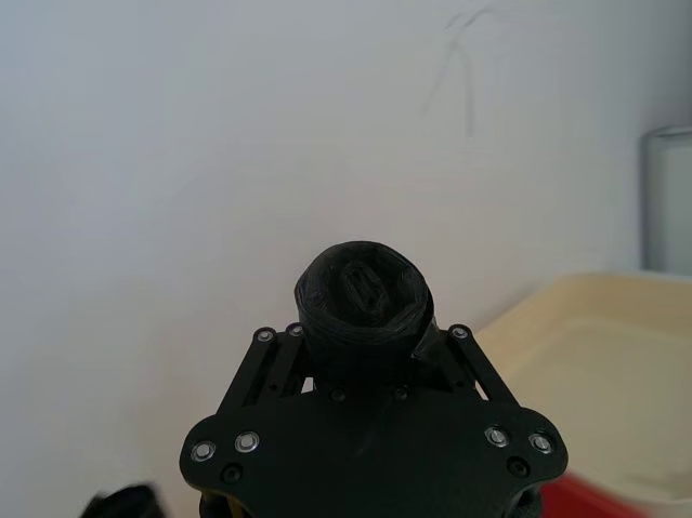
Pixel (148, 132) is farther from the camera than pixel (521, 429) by 21 cm.
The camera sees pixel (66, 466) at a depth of 30 cm.
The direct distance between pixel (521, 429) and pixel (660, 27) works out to 100 cm.
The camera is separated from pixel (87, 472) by 31 cm.
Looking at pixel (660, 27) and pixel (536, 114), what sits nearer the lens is pixel (536, 114).
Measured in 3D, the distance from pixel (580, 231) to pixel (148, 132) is 68 cm.
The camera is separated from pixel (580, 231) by 72 cm.
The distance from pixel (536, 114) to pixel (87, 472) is 65 cm.
